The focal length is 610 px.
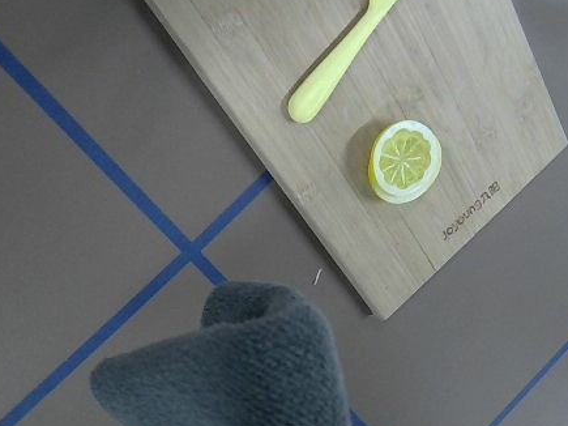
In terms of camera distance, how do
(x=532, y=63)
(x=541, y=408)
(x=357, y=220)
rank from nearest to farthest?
(x=357, y=220), (x=532, y=63), (x=541, y=408)

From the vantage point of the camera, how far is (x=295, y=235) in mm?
475

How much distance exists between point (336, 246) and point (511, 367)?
0.923 feet

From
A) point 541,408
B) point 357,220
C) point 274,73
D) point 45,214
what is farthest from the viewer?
point 541,408

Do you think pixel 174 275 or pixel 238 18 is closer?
pixel 238 18

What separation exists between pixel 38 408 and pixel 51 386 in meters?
0.02

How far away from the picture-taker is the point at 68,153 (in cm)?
38.6

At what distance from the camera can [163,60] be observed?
398 millimetres

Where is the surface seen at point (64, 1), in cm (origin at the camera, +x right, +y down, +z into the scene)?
(-13.0, -12.5, 36.4)

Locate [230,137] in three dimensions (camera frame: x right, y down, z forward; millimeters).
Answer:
(-38, -53, 433)

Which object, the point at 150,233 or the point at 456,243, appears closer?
the point at 150,233

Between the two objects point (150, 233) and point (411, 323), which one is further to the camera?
point (411, 323)

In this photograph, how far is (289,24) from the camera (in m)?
0.41

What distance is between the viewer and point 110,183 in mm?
402

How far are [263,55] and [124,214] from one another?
142 mm

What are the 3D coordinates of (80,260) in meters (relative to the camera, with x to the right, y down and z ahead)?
(-0.137, 0.032, 0.406)

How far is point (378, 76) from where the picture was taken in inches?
17.87

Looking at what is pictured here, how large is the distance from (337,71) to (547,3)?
22.3cm

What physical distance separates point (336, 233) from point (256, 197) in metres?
0.07

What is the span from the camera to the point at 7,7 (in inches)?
13.84

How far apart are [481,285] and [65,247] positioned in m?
0.38

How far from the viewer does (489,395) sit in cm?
62.5

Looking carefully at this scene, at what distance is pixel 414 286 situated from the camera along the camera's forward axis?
52.4 centimetres
